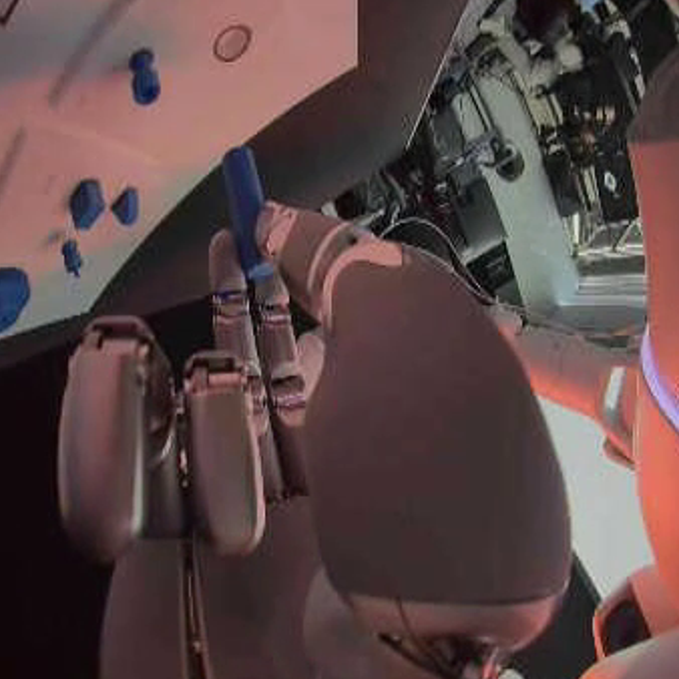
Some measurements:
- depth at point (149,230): 0.22 metres
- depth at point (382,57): 0.20 metres
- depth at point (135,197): 0.15 metres
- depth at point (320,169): 0.39 metres
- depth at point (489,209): 1.27 metres
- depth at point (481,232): 1.30 metres
